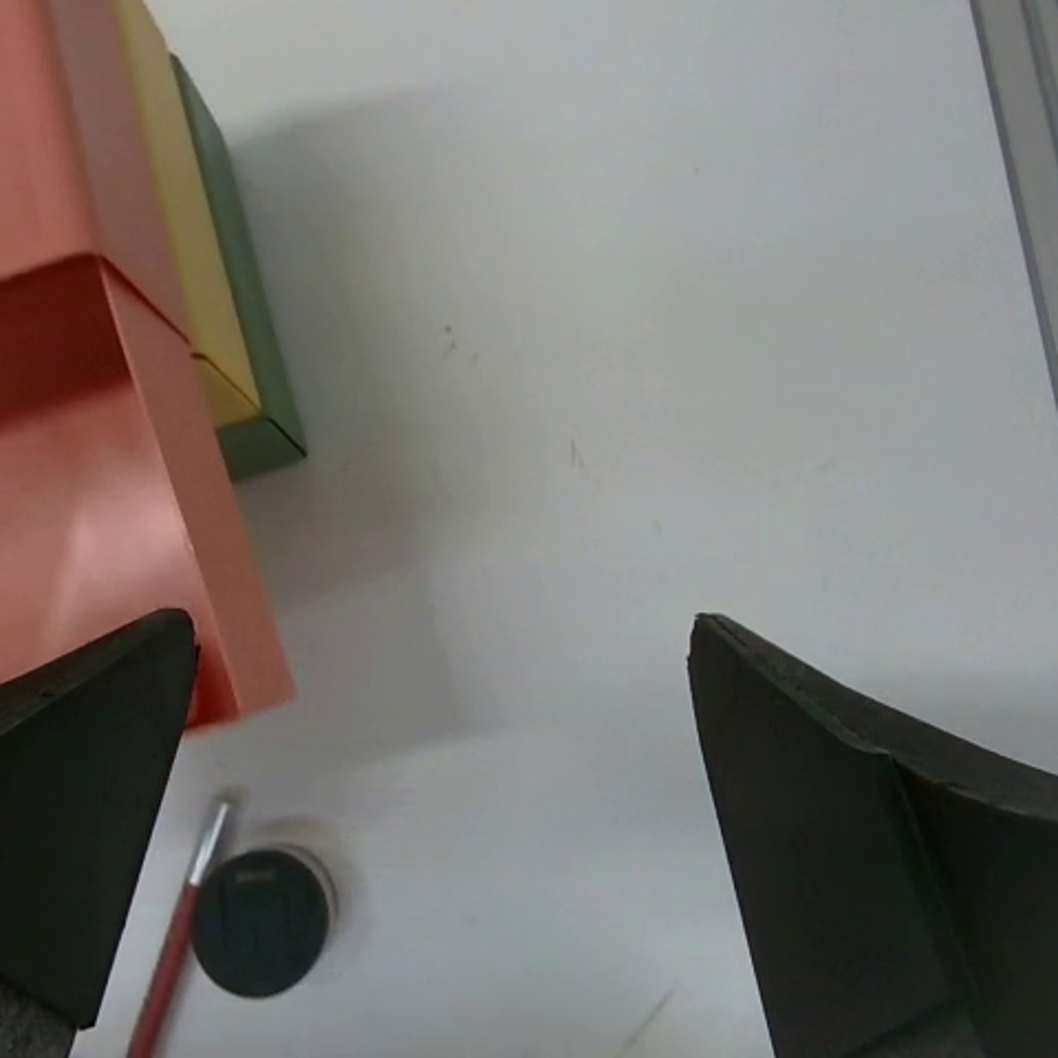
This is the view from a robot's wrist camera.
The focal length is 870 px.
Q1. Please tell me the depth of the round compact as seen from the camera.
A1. 0.382 m

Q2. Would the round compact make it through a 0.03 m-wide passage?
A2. no

